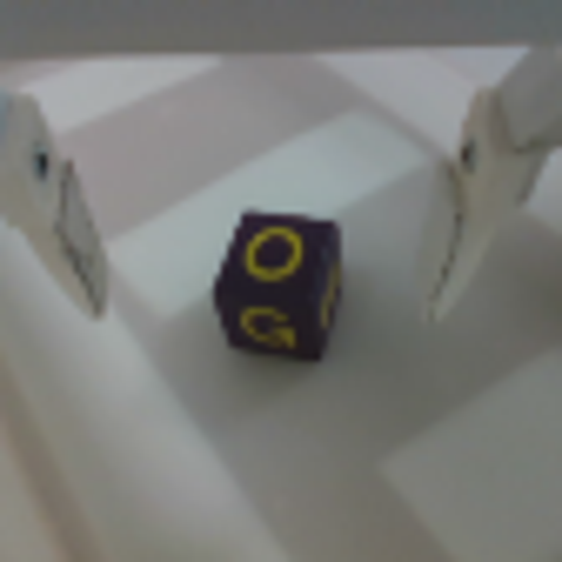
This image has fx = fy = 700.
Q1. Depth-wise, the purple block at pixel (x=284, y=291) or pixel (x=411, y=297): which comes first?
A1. The purple block at pixel (x=284, y=291)

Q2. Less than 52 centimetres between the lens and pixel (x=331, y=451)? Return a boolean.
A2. True

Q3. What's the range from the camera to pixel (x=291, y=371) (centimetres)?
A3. 24.9 centimetres

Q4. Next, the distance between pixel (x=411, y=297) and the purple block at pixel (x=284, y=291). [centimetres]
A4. 6.0 centimetres

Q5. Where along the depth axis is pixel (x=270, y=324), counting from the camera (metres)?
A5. 0.238 metres

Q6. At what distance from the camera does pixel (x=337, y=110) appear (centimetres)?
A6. 34.1 centimetres

